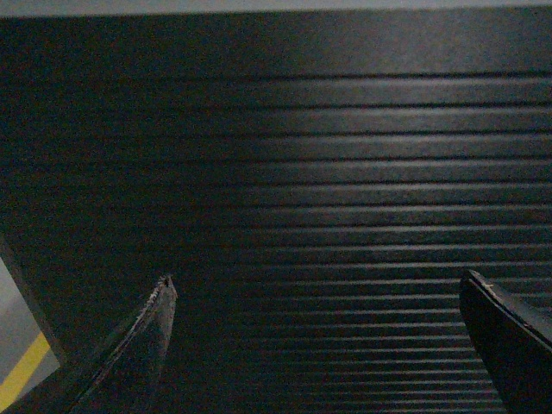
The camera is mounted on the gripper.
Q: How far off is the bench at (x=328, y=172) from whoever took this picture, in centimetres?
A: About 30.0 cm
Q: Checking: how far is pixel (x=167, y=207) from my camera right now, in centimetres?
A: About 31.4 cm
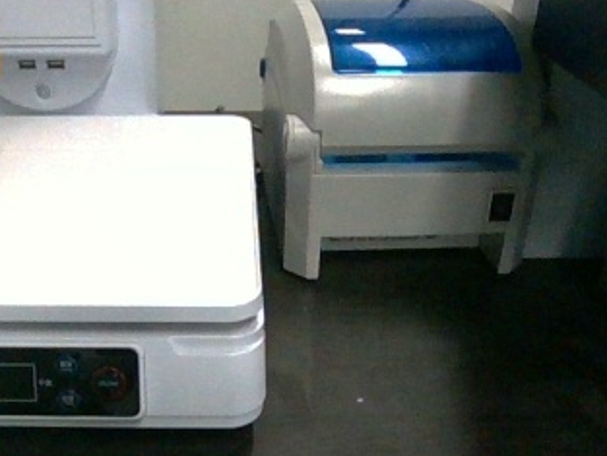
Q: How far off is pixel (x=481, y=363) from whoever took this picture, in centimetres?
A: About 49.1 cm
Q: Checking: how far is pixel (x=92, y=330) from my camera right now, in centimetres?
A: About 36.4 cm
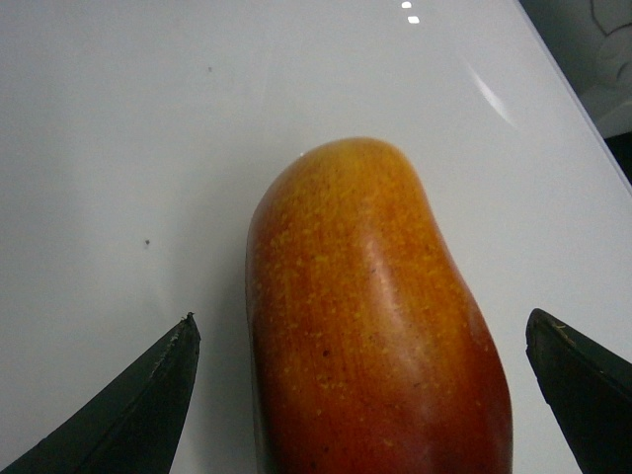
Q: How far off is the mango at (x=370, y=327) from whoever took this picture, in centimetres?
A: About 7.7 cm
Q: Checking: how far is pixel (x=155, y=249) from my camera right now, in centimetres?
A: About 13.2 cm
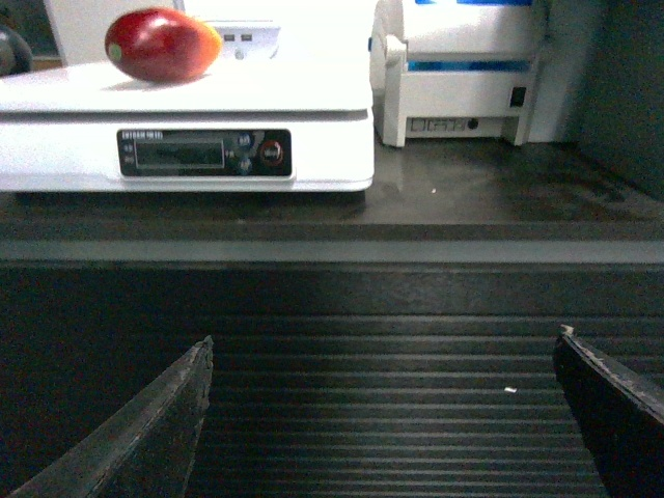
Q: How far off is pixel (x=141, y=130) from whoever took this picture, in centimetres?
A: About 30.7 cm
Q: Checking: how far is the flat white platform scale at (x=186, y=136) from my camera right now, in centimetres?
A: About 30.8 cm
